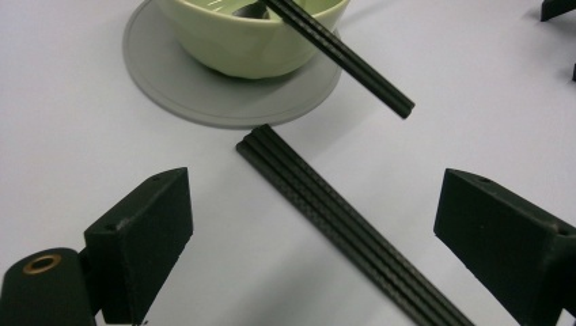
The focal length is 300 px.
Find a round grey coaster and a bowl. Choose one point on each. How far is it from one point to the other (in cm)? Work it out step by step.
Round grey coaster: pixel (216, 99), depth ≈ 18.8 cm
Bowl: pixel (253, 49), depth ≈ 15.1 cm
Difference in the image plane ≈ 3.3 cm
Depth difference = 18.8 − 15.1 = 3.7 cm
Distance = √(difference in the image plane² + depth difference²) = √(3.3² + 3.7²) = 5.0 cm
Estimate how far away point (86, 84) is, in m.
0.186
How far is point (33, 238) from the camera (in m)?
0.141
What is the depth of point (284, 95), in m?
0.198
